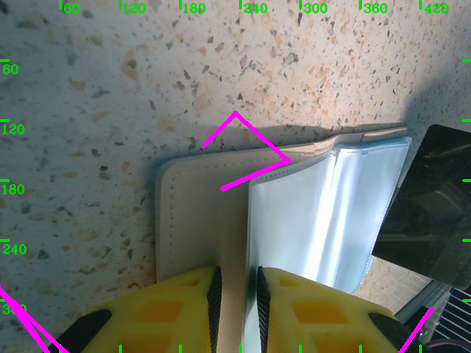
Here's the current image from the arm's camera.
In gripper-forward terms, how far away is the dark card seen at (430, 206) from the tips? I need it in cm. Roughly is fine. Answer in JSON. {"value_cm": 7}
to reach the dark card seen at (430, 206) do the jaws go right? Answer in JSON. {"value": true}
